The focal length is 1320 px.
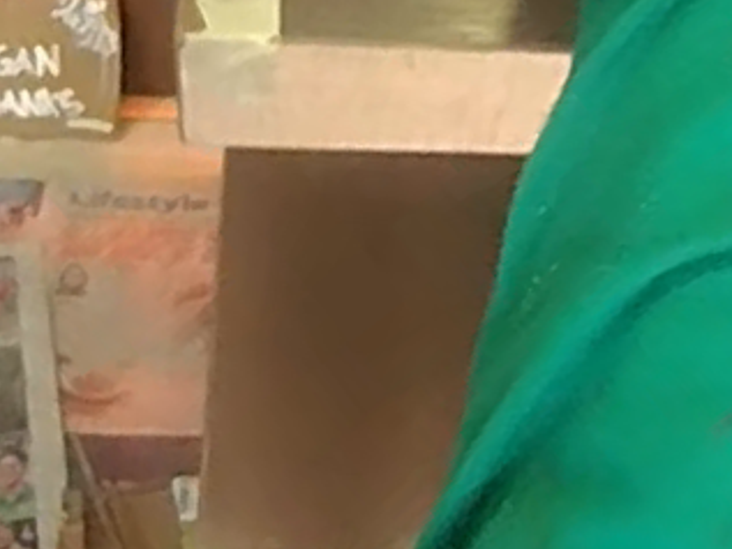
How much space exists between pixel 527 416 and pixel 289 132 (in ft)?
0.427

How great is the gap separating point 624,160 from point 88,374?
702 mm

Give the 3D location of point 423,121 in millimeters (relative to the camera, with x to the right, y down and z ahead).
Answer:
(15, -41, 349)

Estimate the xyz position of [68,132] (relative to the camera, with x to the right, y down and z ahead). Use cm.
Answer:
(-23.9, -11.4, 104.8)

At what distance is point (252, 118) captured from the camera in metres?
0.344

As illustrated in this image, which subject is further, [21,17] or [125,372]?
[21,17]

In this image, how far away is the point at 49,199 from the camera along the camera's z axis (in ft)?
3.278

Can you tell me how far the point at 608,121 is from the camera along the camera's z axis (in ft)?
0.807

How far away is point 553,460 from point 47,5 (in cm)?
85.2

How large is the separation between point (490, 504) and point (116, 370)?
0.676 m

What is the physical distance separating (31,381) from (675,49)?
0.709 m

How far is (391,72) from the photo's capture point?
338mm

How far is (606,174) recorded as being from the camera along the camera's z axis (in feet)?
0.796

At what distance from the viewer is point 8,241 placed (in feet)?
3.171

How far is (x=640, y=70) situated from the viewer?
0.795ft

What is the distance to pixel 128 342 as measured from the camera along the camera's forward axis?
3.012 ft

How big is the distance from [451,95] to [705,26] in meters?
0.114

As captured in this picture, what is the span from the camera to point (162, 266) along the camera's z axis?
0.968m

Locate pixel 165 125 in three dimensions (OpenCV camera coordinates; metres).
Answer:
(-0.163, -0.121, 1.063)
